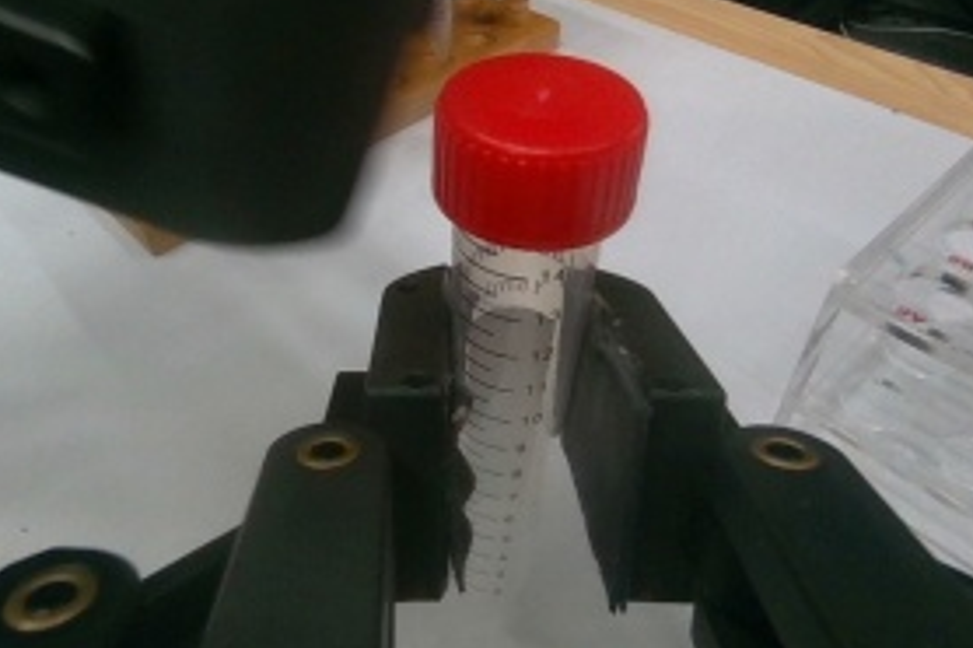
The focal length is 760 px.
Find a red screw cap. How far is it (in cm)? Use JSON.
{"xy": [544, 113], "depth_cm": 6.1}
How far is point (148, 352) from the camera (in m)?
0.263
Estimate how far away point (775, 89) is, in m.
0.365
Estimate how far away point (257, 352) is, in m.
0.260
